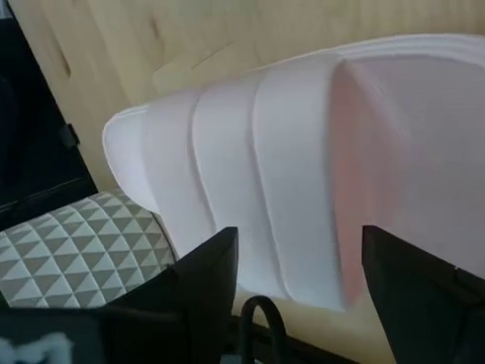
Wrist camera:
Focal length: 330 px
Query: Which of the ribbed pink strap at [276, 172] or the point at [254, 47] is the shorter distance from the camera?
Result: The ribbed pink strap at [276, 172]
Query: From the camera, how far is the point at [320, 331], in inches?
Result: 8.1 in
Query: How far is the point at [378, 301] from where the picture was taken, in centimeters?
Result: 8.9 cm
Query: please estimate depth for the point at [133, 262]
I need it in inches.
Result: 11.8 in
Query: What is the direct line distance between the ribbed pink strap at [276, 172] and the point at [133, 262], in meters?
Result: 0.226 m
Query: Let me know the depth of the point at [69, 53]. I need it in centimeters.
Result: 31.9 cm
